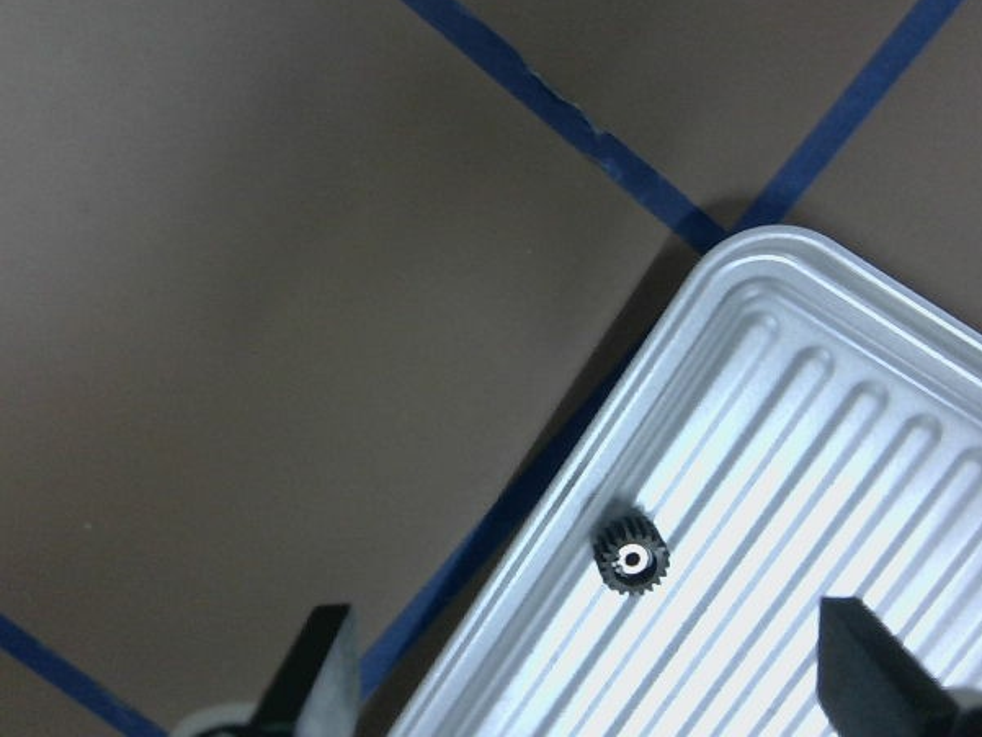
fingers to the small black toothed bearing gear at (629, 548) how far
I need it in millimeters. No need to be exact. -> 68mm.
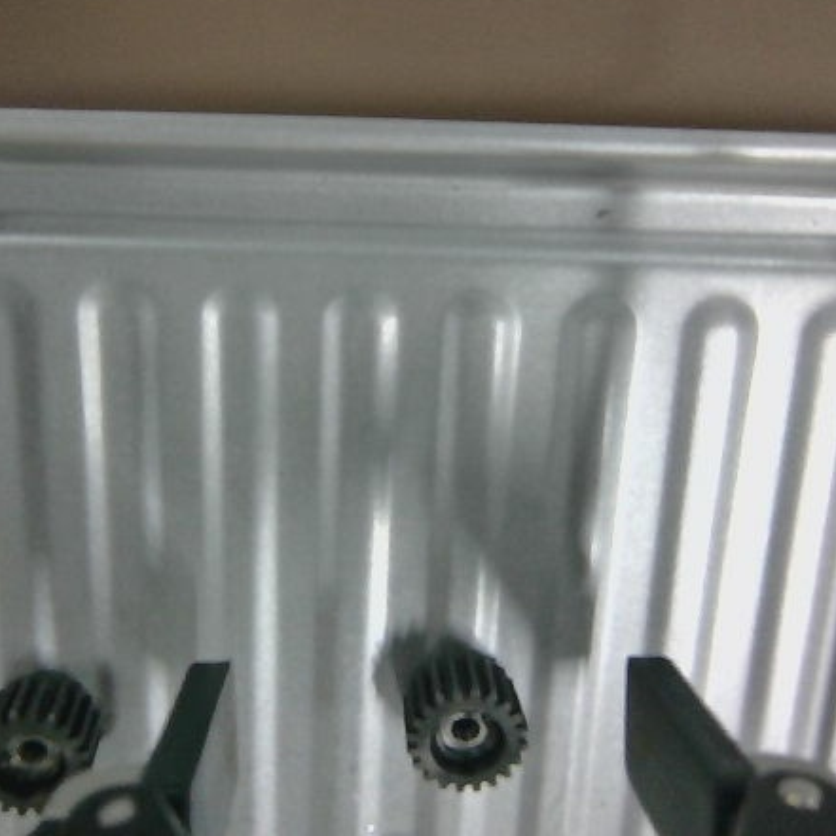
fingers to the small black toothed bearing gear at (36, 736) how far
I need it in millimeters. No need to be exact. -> 69mm.
